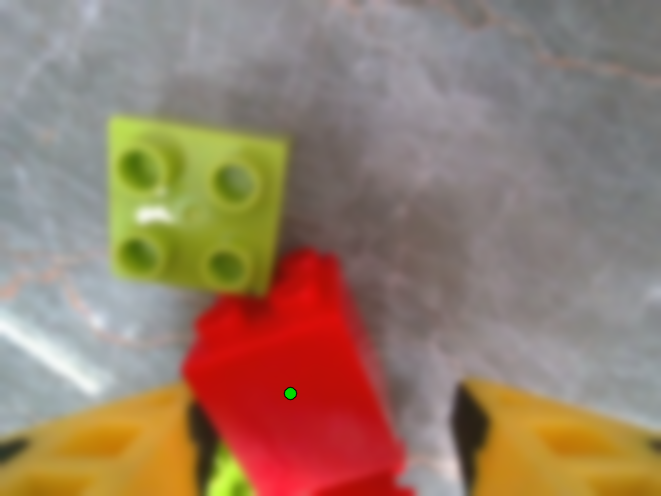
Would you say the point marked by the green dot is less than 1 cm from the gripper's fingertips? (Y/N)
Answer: N.
